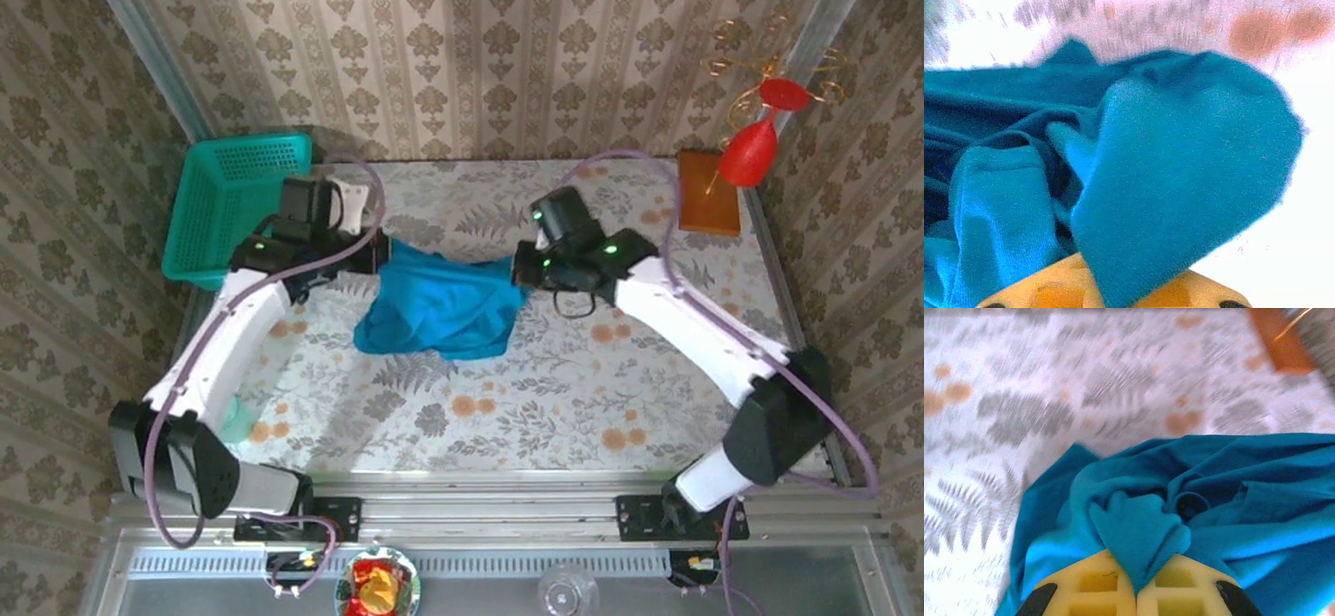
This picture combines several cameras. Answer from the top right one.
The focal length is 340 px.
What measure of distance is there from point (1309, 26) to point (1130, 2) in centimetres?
17.3

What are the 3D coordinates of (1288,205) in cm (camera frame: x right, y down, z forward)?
(12.7, 4.1, 28.4)

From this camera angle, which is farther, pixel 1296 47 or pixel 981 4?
pixel 981 4

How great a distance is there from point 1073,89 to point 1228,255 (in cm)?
19.3

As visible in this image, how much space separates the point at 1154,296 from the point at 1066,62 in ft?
1.055

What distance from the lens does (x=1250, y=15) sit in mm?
309

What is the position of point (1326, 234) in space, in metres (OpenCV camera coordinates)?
(0.150, 0.061, 0.273)

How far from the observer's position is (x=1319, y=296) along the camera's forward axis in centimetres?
27.1

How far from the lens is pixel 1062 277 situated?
75 mm

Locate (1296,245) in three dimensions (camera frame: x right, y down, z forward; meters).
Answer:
(0.130, 0.071, 0.280)

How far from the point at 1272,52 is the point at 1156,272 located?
0.277 meters

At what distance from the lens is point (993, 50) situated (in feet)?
1.372

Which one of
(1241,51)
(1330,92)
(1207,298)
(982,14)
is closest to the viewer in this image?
(1207,298)

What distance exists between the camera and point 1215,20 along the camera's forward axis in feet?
1.052

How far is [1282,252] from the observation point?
0.926 ft

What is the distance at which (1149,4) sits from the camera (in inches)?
13.67

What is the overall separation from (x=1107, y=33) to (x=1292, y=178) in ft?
0.745

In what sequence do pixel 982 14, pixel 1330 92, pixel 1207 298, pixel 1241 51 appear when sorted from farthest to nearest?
1. pixel 982 14
2. pixel 1241 51
3. pixel 1330 92
4. pixel 1207 298

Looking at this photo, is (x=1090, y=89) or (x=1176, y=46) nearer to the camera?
(x=1090, y=89)

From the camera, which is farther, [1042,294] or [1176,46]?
[1176,46]

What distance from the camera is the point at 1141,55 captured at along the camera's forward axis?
0.323 m

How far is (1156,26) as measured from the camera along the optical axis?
0.341 meters
